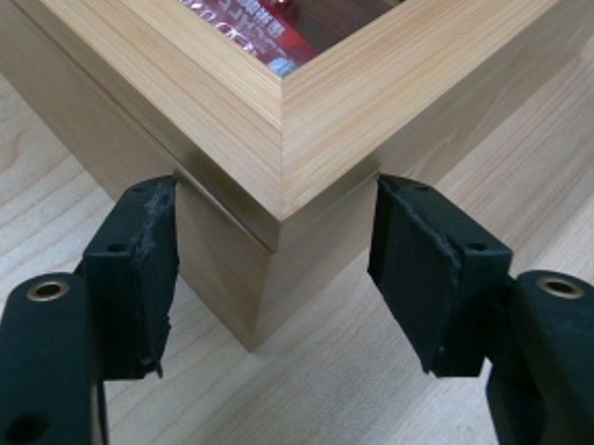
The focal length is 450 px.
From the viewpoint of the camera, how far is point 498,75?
4.63 inches

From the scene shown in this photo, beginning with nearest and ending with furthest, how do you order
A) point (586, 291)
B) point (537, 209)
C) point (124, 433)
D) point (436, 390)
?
point (586, 291) → point (124, 433) → point (436, 390) → point (537, 209)

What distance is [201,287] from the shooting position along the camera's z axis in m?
0.143

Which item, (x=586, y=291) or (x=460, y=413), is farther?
(x=460, y=413)

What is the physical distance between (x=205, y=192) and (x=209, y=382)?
0.079 meters

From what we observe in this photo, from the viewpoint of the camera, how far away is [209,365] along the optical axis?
0.469ft

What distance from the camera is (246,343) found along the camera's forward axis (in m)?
0.142

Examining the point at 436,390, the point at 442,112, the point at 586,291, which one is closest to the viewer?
the point at 586,291

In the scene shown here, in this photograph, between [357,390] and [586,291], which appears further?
[357,390]

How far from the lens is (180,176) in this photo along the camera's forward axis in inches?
3.62

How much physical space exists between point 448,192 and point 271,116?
0.127 m

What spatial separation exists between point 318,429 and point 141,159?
97 mm

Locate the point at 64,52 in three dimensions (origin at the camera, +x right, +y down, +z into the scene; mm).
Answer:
(-55, -40, 100)

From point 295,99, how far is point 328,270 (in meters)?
0.067

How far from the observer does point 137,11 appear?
0.090 m

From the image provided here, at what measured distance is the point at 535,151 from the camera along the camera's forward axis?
21.0 cm

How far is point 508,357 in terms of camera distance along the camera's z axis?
0.072 meters

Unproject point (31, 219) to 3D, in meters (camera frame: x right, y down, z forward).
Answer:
(-0.100, -0.001, 0.159)

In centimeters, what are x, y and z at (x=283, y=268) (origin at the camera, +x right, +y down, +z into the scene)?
(-0.3, 1.0, 9.5)

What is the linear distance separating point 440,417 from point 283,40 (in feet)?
0.424

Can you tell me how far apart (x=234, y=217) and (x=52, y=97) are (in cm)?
10.3

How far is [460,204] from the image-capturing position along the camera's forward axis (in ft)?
0.622

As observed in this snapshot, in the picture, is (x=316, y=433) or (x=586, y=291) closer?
(x=586, y=291)
